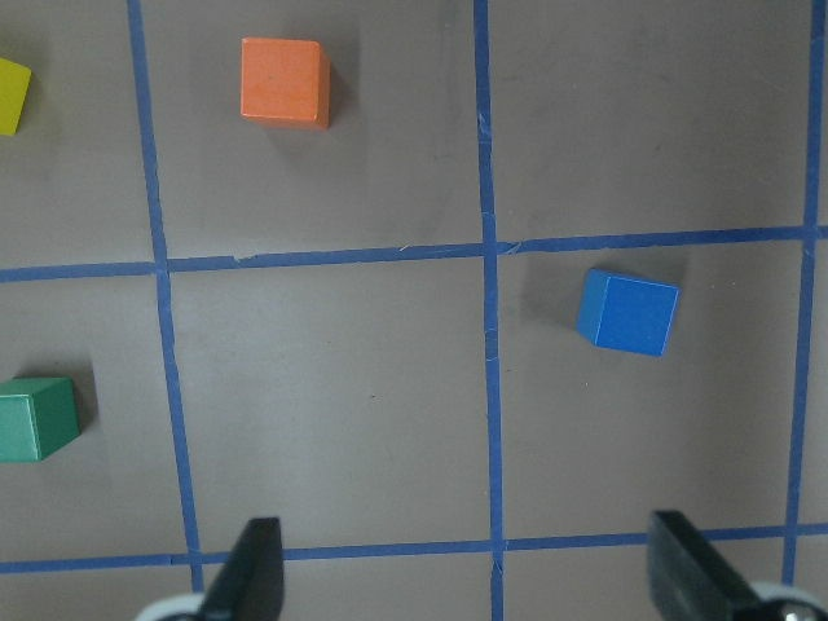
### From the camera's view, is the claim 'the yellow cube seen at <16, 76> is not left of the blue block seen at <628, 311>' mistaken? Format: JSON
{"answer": "yes"}

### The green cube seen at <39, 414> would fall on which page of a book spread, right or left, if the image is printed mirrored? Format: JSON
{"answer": "right"}

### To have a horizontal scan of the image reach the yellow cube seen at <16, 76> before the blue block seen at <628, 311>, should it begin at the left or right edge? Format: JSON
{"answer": "left"}

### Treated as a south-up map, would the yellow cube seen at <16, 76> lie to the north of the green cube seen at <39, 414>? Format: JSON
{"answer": "no"}

